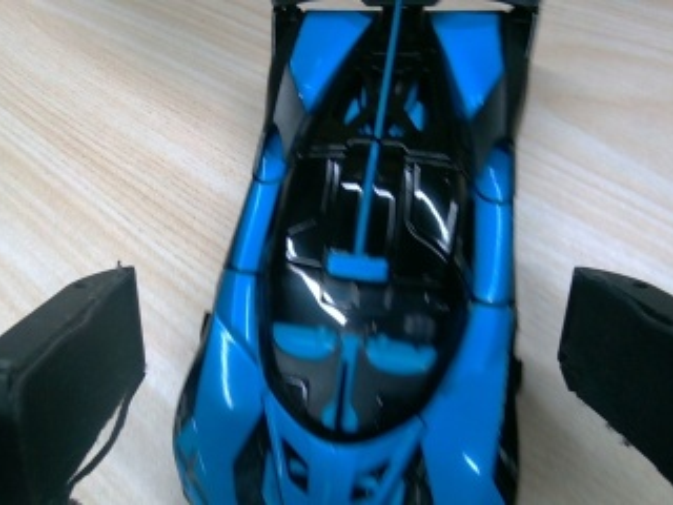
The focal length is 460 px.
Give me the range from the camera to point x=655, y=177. 5.0 inches
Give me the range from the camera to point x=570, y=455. 4.1 inches
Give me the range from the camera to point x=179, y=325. 4.9 inches
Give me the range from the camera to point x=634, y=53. 5.7 inches
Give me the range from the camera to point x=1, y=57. 6.9 inches
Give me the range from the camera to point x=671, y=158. 5.1 inches
